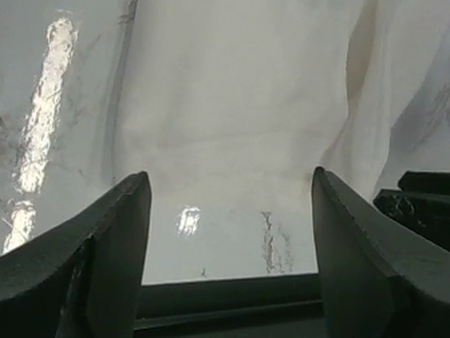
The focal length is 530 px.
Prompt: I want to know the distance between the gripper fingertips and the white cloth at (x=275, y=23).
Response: About 0.170 meters from the white cloth at (x=275, y=23).

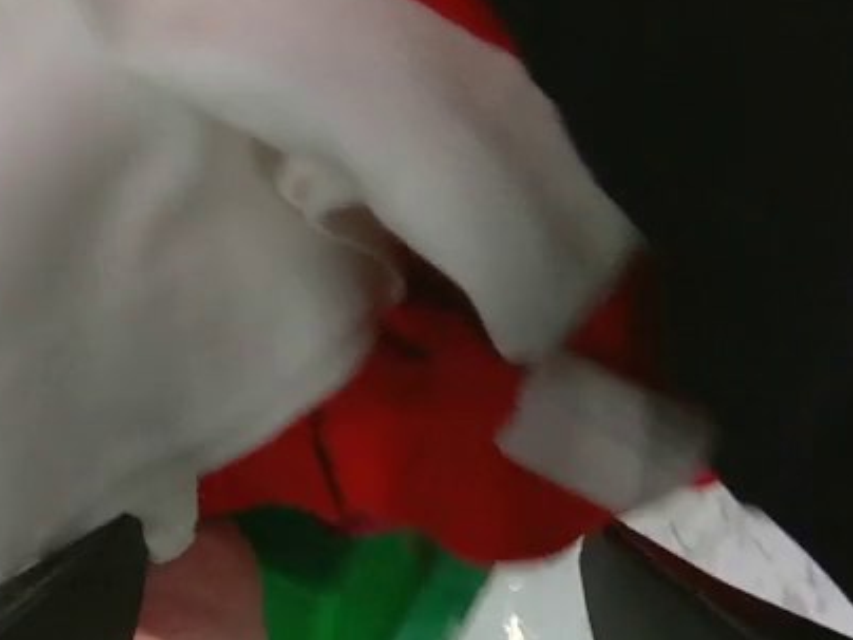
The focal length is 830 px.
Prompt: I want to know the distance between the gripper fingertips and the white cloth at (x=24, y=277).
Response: About 0.074 meters from the white cloth at (x=24, y=277).

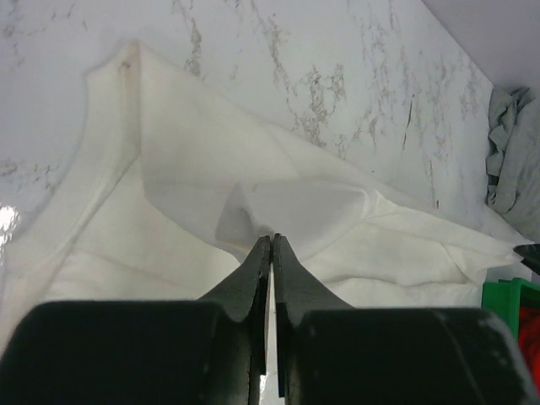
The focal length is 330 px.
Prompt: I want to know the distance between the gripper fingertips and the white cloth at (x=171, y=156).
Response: About 0.190 meters from the white cloth at (x=171, y=156).

